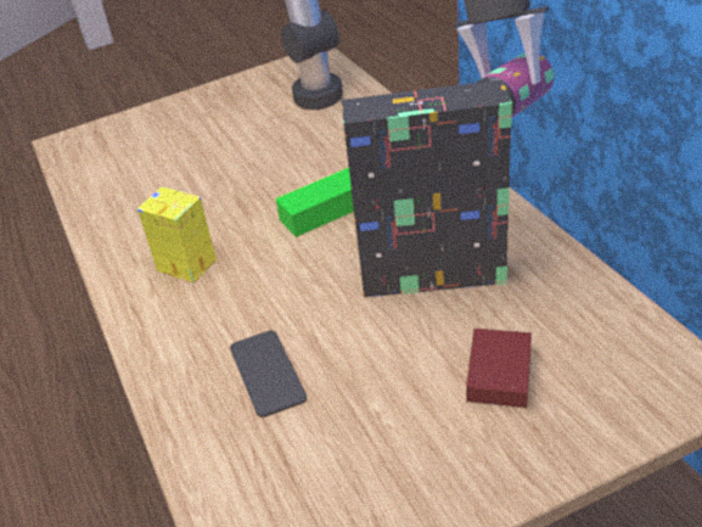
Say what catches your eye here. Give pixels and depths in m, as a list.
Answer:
- phone [268, 374]: 1.089 m
- box [499, 368]: 1.035 m
- block [315, 203]: 1.305 m

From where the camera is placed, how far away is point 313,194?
1326 millimetres

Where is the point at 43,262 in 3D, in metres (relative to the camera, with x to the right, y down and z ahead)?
(-0.978, -0.004, 2.574)

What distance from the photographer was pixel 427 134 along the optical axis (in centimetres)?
102.8

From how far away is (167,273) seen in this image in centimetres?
127.5

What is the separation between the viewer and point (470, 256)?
115.6 centimetres

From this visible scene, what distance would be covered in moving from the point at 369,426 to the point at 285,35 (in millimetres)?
846

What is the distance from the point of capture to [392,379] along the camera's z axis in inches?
42.32

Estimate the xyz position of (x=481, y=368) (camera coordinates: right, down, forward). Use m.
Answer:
(0.159, 0.128, 1.038)

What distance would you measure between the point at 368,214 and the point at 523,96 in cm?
25.6

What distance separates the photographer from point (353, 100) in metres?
1.051

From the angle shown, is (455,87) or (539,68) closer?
(455,87)

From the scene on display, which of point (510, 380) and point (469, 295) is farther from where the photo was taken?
point (469, 295)

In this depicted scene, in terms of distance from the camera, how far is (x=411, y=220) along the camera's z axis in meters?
1.112

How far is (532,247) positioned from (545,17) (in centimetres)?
65.3

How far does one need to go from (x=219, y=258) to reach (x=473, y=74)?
98.2 cm

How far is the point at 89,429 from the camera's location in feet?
6.661
